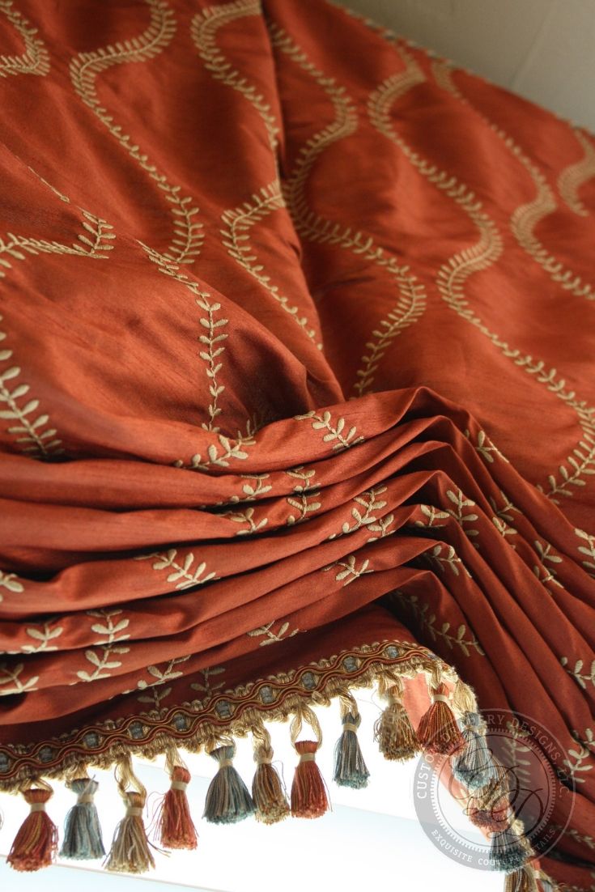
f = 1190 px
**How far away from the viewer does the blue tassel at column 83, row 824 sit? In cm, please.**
72.2 cm

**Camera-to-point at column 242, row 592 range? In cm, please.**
75.9 cm

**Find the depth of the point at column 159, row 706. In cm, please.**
76.6 cm

